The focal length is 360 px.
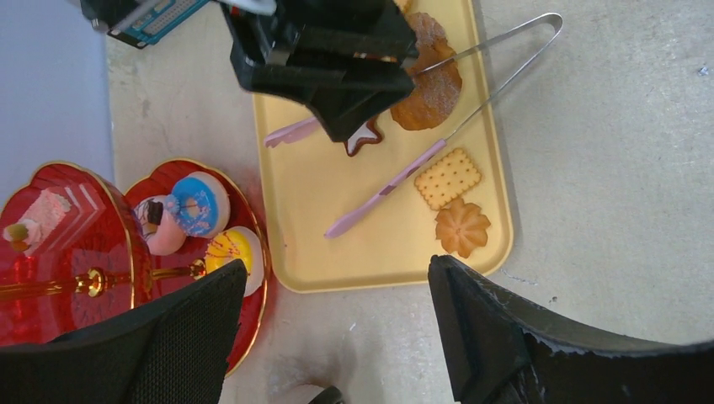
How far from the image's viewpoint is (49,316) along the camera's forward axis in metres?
0.30

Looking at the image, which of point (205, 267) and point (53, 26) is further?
point (53, 26)

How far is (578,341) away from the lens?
2.49 inches

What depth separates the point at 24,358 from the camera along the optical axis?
0.170 ft

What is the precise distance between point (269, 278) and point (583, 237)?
26.6 centimetres

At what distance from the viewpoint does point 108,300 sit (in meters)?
0.29

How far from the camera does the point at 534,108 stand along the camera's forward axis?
0.897ft

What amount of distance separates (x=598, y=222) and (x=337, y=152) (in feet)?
0.71

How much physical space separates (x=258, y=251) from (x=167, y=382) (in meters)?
0.26

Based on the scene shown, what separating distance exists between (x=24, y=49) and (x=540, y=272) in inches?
24.62

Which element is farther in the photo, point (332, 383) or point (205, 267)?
point (205, 267)

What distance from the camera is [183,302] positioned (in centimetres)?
9.7

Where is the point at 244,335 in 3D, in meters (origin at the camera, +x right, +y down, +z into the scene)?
(-0.113, 0.124, 0.344)

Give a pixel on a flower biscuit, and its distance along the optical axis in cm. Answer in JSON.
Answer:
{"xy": [462, 227], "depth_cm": 27.8}

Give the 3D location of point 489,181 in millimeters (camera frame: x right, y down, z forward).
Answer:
(99, -19, 282)

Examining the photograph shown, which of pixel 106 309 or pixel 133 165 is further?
pixel 133 165

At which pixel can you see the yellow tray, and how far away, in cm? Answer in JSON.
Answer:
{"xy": [337, 261], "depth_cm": 33.5}

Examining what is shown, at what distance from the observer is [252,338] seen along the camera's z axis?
0.33 m

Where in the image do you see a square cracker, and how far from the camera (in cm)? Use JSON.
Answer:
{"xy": [447, 178], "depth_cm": 28.8}

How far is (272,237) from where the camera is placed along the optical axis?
13.94 inches
